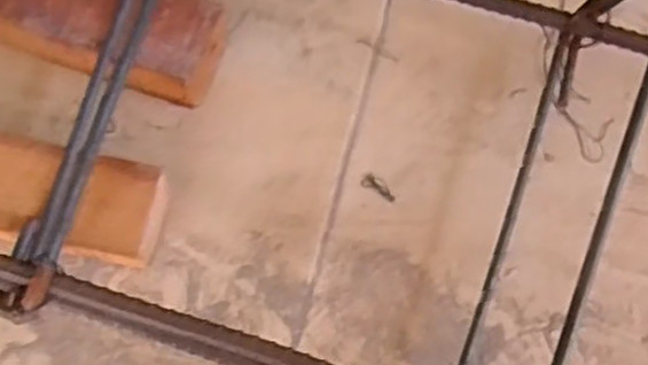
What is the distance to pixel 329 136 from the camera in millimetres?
548

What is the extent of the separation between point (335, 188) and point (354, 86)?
0.246 ft

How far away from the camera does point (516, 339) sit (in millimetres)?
502

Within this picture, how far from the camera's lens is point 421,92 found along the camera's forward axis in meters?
0.559

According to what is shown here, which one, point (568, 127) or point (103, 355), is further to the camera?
point (568, 127)

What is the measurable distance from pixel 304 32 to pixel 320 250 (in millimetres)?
157

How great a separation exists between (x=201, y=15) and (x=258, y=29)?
51 mm

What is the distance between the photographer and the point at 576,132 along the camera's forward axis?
21.64 inches

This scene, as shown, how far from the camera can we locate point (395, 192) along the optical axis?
1.754 ft

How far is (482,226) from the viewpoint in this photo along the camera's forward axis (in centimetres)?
53.4

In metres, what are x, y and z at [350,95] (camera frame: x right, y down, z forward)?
(0.017, -0.058, 0.557)

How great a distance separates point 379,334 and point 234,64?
0.689 feet

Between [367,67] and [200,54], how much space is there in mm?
117

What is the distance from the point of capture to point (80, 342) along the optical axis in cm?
48.5

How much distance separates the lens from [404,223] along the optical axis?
0.529 m

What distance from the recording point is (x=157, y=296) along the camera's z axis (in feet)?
1.652

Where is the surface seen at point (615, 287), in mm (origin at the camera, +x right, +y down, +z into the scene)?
(189, 69, 521)

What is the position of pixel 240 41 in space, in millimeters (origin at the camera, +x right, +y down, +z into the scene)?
(-59, -96, 563)

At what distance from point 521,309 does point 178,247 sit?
0.225 metres

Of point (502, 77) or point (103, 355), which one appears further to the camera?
point (502, 77)
